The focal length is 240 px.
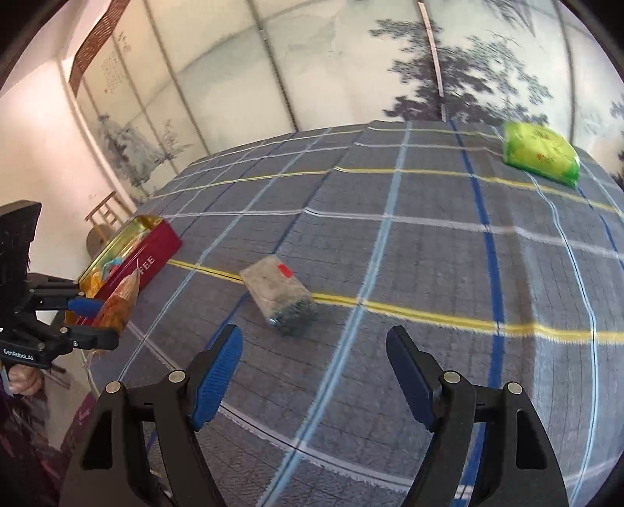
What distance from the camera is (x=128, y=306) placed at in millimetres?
135

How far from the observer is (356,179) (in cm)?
31.0

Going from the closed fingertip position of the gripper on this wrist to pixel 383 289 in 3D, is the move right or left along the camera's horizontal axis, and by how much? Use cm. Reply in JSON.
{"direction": "right", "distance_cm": 5.3}

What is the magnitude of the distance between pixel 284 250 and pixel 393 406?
176 mm

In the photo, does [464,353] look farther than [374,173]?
No

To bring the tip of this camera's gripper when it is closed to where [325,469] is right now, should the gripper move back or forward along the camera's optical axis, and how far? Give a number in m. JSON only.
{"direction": "back", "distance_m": 0.029}

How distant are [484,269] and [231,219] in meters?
0.318

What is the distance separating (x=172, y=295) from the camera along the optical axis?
9.81 inches

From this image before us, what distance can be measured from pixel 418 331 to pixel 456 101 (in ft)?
2.221

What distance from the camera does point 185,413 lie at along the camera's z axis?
0.055 meters

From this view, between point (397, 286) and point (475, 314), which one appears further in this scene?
point (397, 286)

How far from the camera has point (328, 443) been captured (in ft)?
0.367

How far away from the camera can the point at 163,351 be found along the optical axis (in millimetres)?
193

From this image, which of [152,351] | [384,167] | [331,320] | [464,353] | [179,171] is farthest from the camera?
[179,171]

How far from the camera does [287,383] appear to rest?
14.7cm

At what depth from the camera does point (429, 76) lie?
17.47 inches

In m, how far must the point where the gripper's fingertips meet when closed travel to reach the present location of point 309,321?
0.048

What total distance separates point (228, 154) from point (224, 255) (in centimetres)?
55.9

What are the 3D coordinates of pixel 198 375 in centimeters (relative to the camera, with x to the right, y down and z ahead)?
(-4.0, 3.9, 7.1)

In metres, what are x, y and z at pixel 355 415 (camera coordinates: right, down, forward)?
(0.025, 0.089, 0.121)

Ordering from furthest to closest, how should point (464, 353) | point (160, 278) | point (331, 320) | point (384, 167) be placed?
1. point (384, 167)
2. point (160, 278)
3. point (331, 320)
4. point (464, 353)

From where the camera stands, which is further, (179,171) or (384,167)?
(179,171)

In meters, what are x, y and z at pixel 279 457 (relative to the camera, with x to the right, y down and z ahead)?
(-0.020, 0.117, 0.111)

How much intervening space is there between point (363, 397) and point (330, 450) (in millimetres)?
39

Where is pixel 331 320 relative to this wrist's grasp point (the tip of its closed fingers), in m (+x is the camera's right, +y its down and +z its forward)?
(0.013, 0.004, 0.043)

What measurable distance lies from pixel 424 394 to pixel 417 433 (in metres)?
0.067

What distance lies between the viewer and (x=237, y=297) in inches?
8.52
